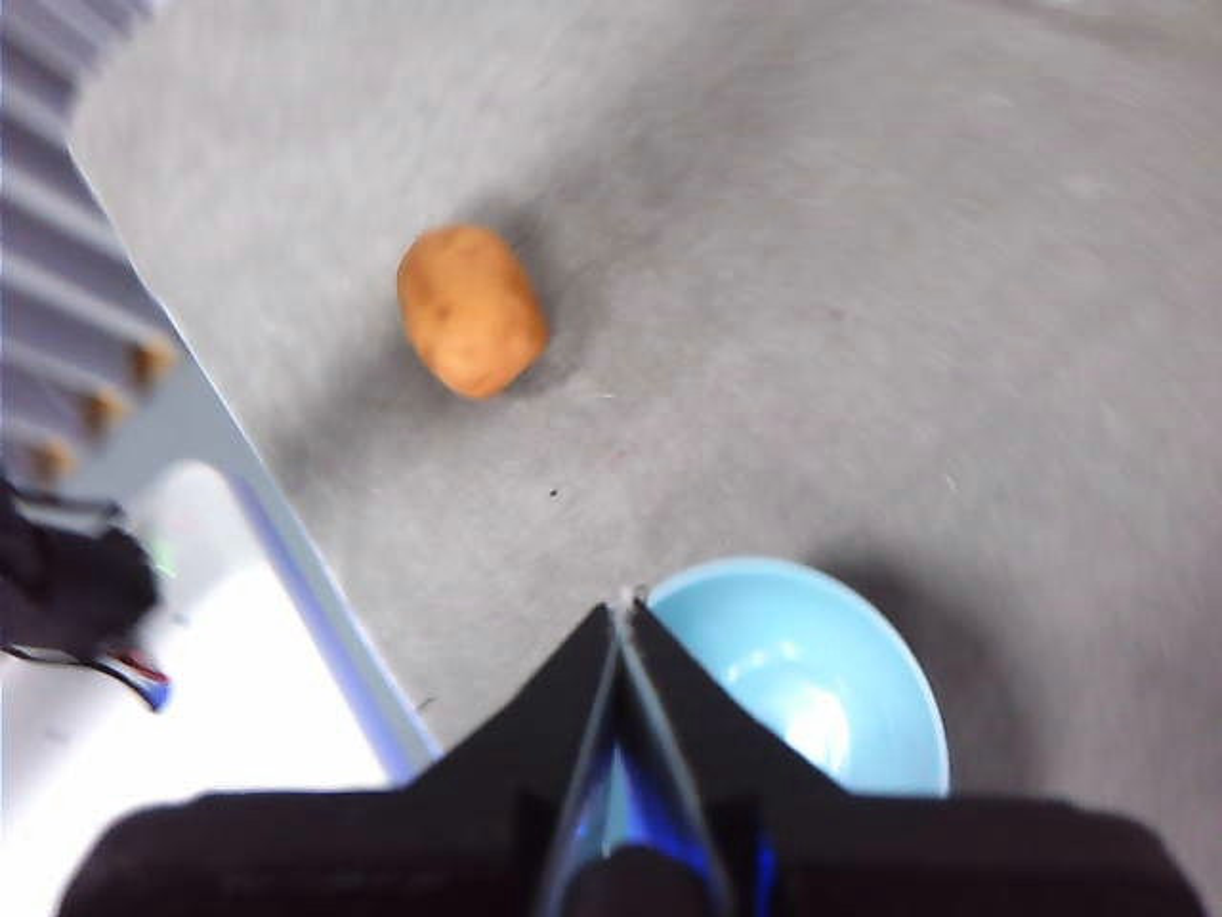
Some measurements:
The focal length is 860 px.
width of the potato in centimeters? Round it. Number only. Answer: 6
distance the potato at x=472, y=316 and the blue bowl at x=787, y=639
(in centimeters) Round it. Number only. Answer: 19
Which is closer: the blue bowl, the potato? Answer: blue bowl
